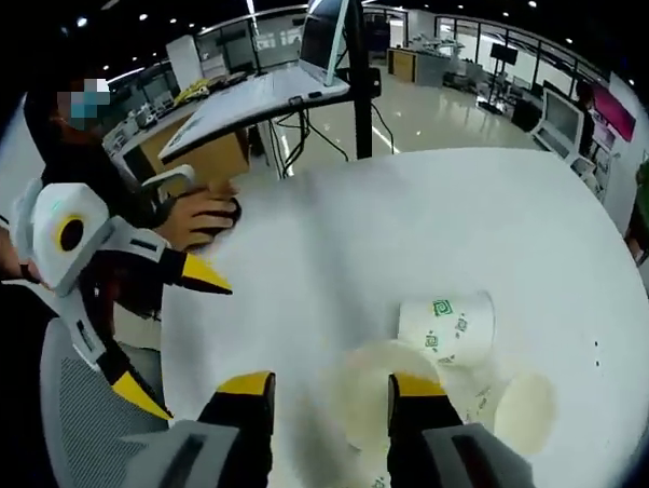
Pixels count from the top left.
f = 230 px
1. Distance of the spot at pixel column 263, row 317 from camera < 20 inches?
Yes
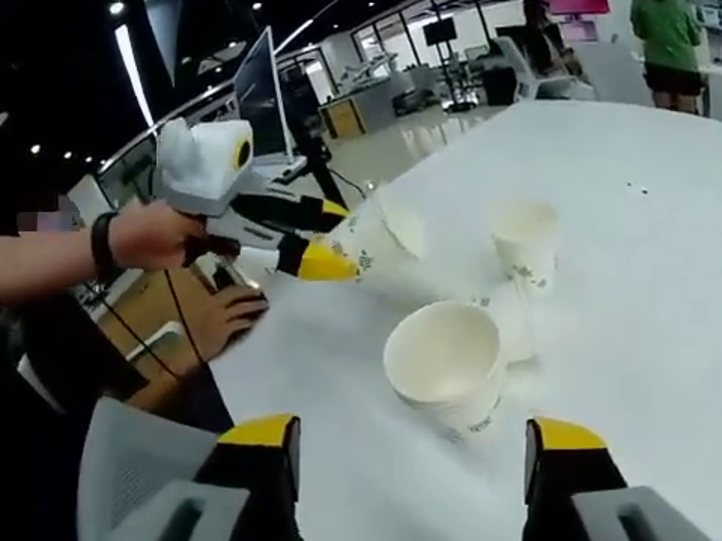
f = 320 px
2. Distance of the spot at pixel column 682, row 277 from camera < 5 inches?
No
